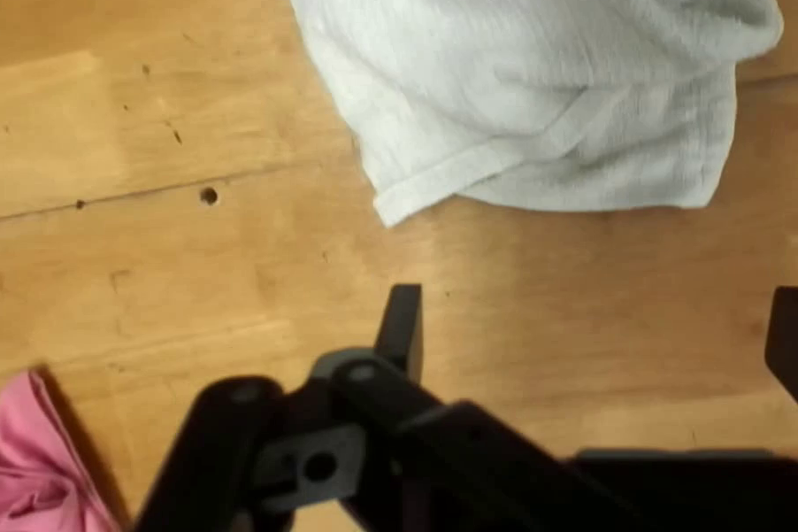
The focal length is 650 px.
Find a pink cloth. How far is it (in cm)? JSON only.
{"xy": [34, 490], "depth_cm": 32.9}
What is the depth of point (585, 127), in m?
0.313
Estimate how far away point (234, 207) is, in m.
0.336
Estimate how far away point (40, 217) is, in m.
0.343
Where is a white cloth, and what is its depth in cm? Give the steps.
Location: (526, 46)
Edge pixels: (312, 60), (740, 60)
Apparent span = 740 - 312 = 428 px
True span ≈ 19.7 cm
Depth = focal length · true span / apparent span = 650 · 19.7 / 428 = 29.9 cm
